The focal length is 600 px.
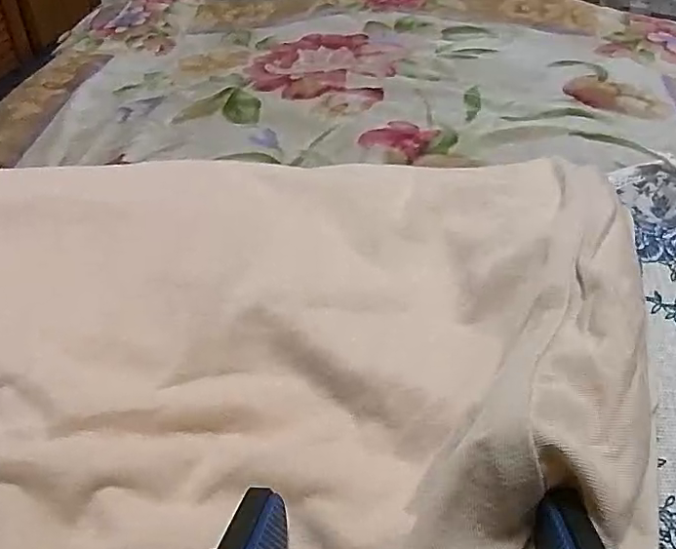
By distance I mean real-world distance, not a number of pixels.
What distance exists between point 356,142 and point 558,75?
15.28 inches

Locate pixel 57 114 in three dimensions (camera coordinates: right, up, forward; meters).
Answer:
(-0.508, 0.296, 0.986)

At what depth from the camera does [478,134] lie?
2.707 feet

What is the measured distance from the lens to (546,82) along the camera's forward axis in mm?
928

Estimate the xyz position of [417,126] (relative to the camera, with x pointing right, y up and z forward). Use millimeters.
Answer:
(109, 215, 852)

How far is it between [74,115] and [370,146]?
1.780 ft

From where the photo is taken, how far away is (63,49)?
3.967 ft

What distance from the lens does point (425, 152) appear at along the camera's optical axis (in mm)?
803

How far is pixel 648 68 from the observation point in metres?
0.955

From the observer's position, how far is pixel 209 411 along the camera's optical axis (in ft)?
0.480

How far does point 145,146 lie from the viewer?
902 millimetres

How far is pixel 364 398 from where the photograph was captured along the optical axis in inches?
5.53

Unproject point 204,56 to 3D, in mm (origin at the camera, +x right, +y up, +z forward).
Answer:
(-273, 438, 1142)

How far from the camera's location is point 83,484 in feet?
0.447
